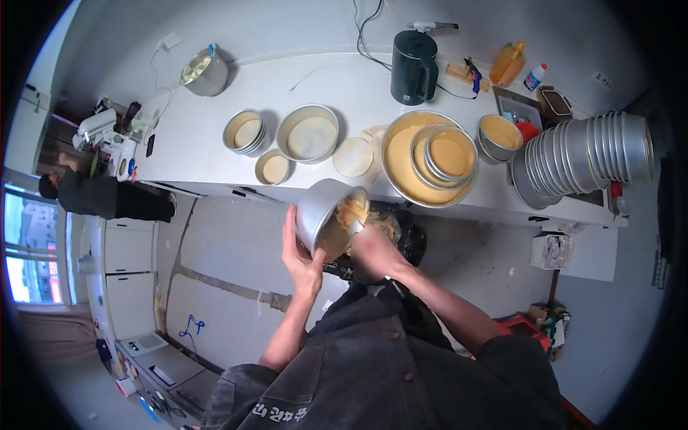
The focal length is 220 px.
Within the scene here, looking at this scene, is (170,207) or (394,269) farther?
(170,207)

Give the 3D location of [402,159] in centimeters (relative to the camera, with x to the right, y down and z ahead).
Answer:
(21.1, -16.5, 69.3)

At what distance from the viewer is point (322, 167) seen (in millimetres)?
747

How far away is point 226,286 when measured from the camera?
1624mm

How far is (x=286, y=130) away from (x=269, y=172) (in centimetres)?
16.6

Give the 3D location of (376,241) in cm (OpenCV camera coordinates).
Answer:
(7.6, 6.5, 43.8)

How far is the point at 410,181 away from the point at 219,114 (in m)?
0.927

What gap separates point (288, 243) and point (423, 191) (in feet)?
1.611

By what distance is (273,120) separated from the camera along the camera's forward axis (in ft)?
2.723

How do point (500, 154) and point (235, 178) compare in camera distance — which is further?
point (235, 178)

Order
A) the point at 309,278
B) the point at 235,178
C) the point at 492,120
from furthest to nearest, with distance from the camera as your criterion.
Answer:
the point at 235,178 → the point at 492,120 → the point at 309,278

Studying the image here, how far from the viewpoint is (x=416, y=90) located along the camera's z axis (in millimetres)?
625

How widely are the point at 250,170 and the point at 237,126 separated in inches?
8.71

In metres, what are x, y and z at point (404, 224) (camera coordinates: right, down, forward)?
(0.277, 0.067, 0.900)

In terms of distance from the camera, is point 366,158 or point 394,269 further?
point 366,158

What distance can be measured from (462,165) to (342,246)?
1.508ft

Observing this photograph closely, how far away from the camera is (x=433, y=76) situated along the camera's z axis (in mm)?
499

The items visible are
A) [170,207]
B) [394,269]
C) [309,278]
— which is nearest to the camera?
[309,278]

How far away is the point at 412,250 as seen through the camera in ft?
2.796

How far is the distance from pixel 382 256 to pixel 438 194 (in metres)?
0.380

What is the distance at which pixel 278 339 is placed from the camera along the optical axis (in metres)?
0.346

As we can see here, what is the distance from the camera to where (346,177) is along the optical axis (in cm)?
73.2

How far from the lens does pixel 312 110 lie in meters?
0.788
